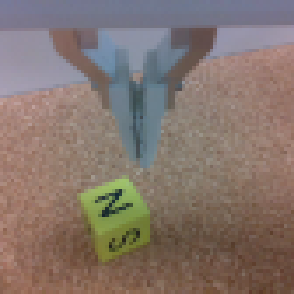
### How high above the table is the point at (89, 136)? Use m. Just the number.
0.000

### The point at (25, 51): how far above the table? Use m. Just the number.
0.041

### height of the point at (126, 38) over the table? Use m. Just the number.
0.033

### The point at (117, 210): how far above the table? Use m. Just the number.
0.037

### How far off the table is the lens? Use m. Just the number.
0.223

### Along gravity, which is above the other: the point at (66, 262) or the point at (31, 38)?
point at (31, 38)

